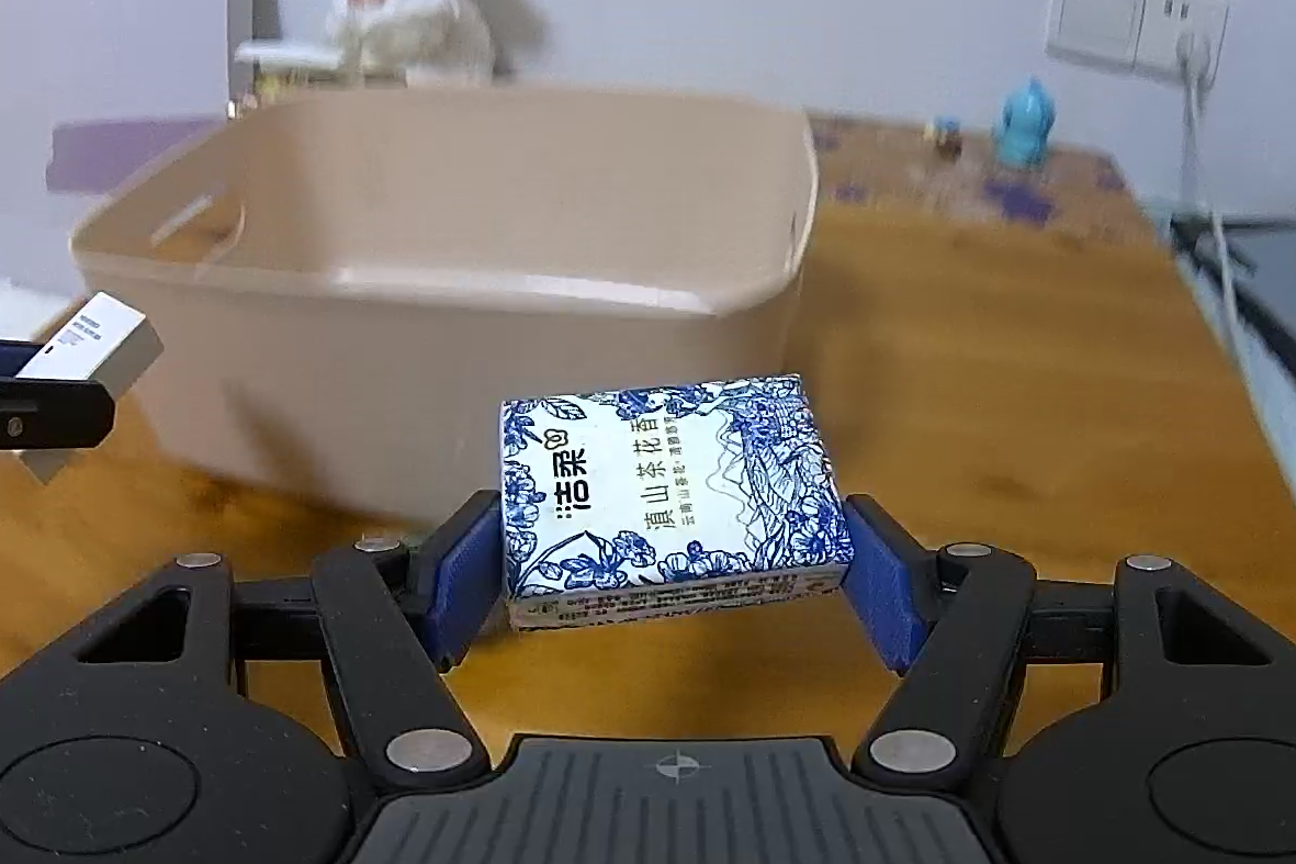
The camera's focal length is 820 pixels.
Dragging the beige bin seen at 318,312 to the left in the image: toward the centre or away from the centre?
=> Away from the centre.
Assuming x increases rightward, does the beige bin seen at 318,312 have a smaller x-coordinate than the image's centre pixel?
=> Yes.
